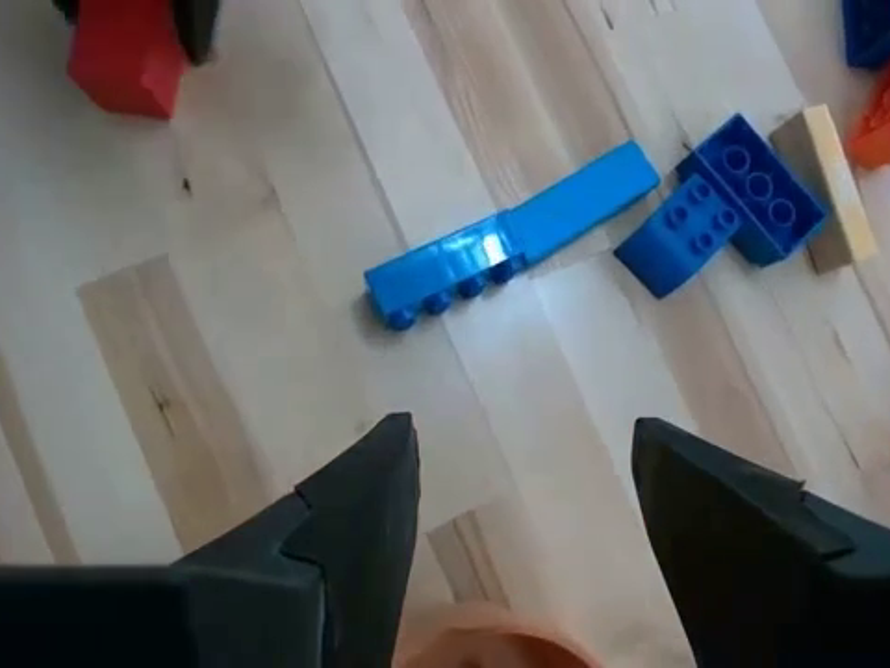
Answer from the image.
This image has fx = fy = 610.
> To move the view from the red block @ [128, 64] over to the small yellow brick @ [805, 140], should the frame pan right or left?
Right
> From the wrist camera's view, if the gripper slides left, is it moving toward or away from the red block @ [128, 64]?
Toward
